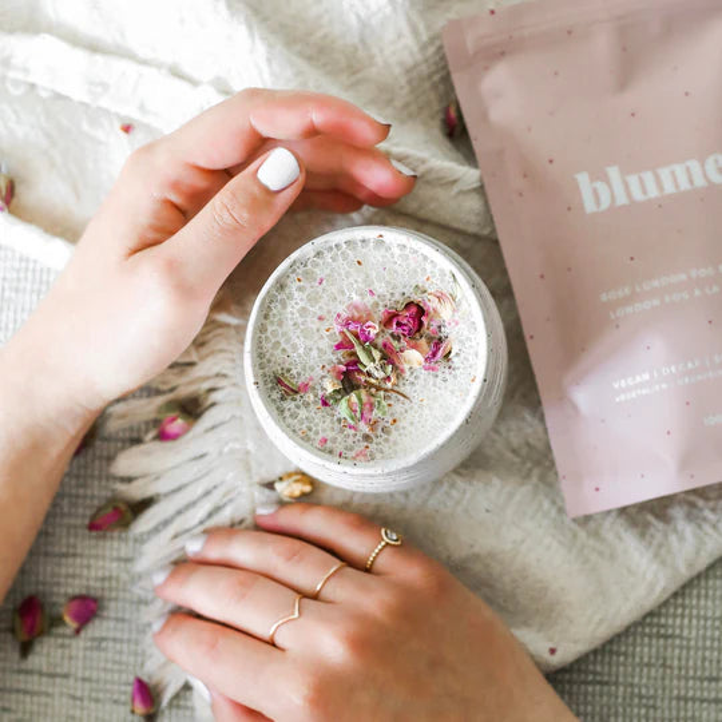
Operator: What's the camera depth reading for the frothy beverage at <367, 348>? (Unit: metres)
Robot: 0.426
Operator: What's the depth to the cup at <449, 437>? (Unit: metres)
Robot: 0.413
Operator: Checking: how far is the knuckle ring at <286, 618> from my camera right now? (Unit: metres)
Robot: 0.460
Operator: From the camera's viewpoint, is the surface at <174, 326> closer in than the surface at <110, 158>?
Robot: yes
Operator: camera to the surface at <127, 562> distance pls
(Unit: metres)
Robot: 0.510
